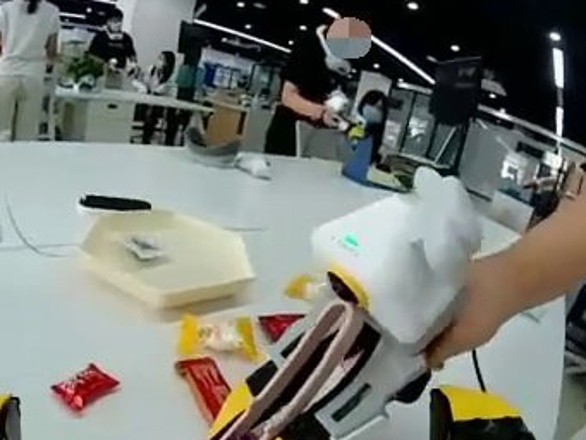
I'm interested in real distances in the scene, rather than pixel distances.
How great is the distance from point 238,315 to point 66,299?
0.181 metres

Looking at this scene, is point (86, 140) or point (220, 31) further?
point (220, 31)

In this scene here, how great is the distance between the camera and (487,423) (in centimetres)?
8.0

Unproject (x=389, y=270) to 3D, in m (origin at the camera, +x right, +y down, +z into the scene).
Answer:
(0.044, 0.022, 0.161)

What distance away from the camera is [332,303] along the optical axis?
0.190 metres

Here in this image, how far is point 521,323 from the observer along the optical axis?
0.576 metres

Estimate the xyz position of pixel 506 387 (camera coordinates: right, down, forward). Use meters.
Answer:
(0.288, 0.207, 0.376)

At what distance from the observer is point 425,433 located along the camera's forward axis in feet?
0.917

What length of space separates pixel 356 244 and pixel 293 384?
9.9cm

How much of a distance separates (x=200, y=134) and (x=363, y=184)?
2.127 feet

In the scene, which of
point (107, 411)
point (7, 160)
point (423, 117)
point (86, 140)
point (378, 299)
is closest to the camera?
point (378, 299)

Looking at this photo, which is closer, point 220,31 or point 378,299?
point 378,299

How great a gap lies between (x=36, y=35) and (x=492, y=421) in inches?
98.68

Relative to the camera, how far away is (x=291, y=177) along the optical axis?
112.2cm

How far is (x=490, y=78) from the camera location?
17.588 ft

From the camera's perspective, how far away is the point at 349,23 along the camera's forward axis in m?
1.363

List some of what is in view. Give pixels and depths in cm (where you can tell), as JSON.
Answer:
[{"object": "red candy", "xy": [86, 389], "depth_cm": 21.1}, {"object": "cream hexagonal tray", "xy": [172, 277], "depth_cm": 39.8}, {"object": "cable", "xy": [26, 243]}, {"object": "yellow packet", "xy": [220, 337], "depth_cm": 31.0}, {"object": "long red packet", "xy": [207, 385], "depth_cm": 25.6}]

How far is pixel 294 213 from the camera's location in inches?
30.62
